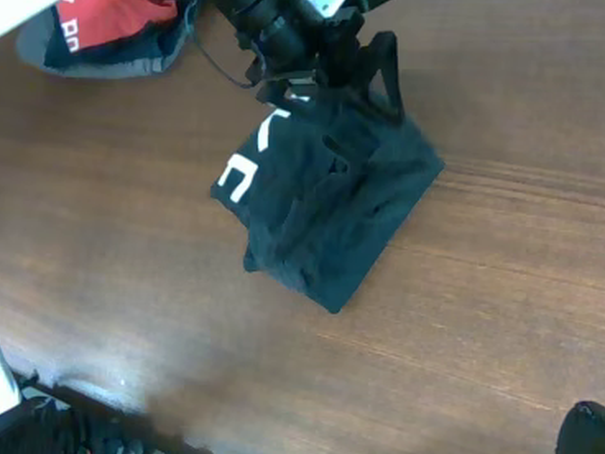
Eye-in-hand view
What about the dark garment seen at (x=350, y=166), within 80 centimeters of the jaw tips?
A. Yes
B. No
-> A
